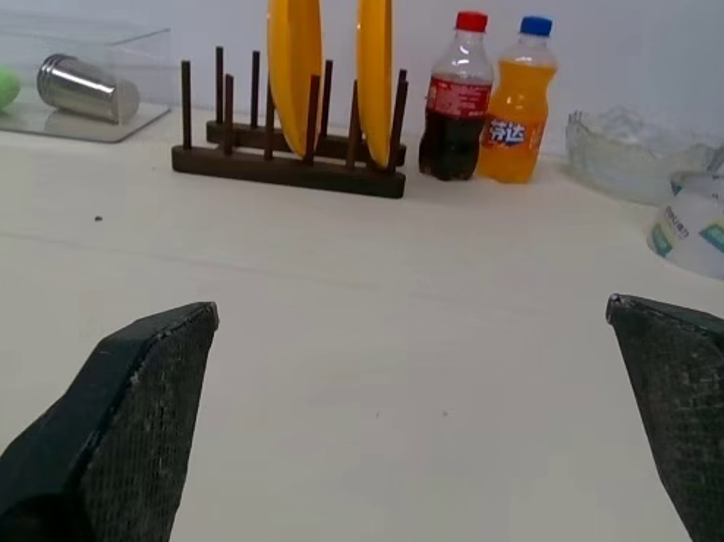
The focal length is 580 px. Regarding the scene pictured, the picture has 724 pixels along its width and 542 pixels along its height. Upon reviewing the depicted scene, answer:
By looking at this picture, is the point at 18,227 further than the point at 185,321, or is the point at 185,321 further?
the point at 18,227

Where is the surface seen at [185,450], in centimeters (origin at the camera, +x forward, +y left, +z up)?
(8.8, 2.7, -2.8)

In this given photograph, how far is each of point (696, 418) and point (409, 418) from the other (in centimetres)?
19.0

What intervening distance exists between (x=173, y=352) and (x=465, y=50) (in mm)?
515

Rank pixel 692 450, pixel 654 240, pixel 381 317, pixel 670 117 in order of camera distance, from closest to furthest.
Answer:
pixel 692 450 < pixel 381 317 < pixel 654 240 < pixel 670 117

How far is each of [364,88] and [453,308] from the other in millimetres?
203

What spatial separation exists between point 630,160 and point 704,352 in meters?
0.55

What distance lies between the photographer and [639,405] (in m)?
0.10

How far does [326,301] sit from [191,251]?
0.10 meters

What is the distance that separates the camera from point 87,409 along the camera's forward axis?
6.5cm

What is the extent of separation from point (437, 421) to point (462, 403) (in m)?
0.02

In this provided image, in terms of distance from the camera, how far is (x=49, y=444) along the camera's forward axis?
0.06 meters

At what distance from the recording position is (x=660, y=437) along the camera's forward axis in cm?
8.8

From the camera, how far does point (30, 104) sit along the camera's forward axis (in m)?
0.58

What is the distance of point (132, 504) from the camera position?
69 millimetres

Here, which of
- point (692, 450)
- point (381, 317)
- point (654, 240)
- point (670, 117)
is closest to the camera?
point (692, 450)

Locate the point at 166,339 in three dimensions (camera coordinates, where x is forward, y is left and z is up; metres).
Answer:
(0.081, 0.028, -0.010)

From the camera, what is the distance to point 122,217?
1.375 feet

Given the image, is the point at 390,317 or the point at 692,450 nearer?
the point at 692,450

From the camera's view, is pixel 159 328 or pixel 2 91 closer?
pixel 159 328

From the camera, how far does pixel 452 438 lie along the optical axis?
0.25m

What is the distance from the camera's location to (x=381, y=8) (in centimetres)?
42.2

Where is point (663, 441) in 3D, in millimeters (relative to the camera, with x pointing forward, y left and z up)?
(87, -45, -26)
